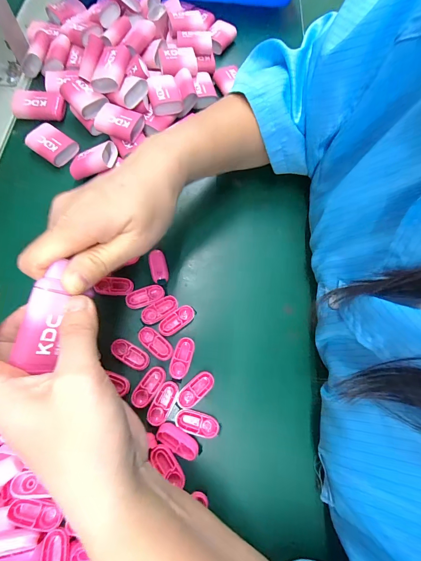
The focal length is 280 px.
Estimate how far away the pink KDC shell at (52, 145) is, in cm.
29.5
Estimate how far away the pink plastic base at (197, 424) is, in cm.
21.9
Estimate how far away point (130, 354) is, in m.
0.228
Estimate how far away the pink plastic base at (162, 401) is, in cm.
22.2
